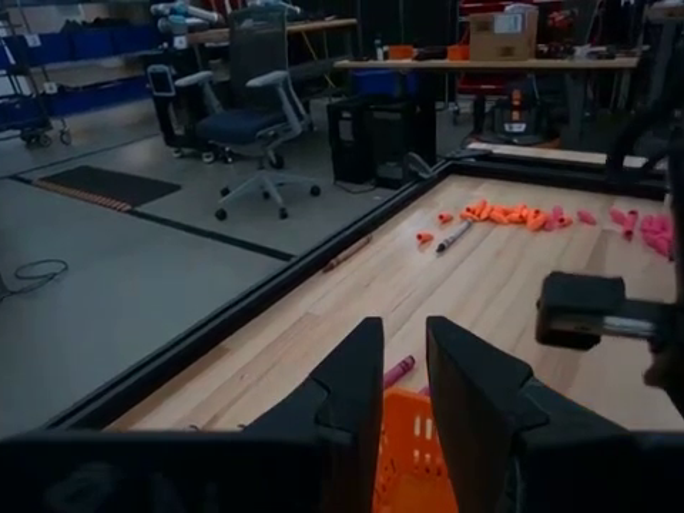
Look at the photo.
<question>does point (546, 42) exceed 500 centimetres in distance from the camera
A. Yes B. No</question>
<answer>B. No</answer>
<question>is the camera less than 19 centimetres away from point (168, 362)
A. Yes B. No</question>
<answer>B. No</answer>
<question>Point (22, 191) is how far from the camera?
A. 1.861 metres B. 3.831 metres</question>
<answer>B. 3.831 metres</answer>
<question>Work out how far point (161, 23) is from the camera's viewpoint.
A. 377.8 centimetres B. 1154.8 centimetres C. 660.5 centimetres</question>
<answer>A. 377.8 centimetres</answer>
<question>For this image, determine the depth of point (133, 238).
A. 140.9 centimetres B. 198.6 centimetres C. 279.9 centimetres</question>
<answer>C. 279.9 centimetres</answer>
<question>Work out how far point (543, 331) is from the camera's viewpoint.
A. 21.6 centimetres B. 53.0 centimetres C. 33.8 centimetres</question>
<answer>A. 21.6 centimetres</answer>
